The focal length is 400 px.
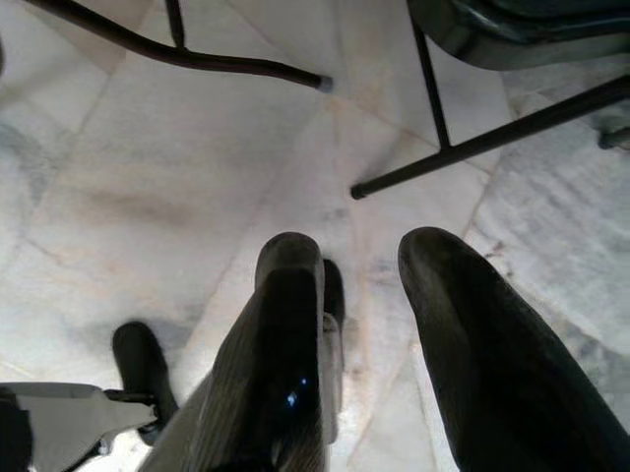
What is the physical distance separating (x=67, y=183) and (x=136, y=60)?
0.23 m

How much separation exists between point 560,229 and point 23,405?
2.511 feet

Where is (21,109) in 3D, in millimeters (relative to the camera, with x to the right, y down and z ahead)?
(-487, -207, 647)

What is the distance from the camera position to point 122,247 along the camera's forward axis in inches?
25.27

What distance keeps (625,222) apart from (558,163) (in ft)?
0.50

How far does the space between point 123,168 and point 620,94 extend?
2.203 feet

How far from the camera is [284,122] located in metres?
0.65

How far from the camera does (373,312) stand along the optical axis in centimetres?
64.9

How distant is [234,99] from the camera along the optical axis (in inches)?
25.60

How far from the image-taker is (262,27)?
2.150 ft

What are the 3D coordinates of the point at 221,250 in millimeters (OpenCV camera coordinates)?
(-153, 26, 644)

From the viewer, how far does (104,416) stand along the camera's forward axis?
19.11 inches

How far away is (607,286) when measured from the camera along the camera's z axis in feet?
2.19

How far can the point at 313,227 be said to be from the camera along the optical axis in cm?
64.8

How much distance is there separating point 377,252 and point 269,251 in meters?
0.54

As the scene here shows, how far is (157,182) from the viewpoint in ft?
2.12

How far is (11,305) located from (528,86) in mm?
933

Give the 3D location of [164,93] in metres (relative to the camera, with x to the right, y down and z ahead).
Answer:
(-0.250, -0.233, 0.649)
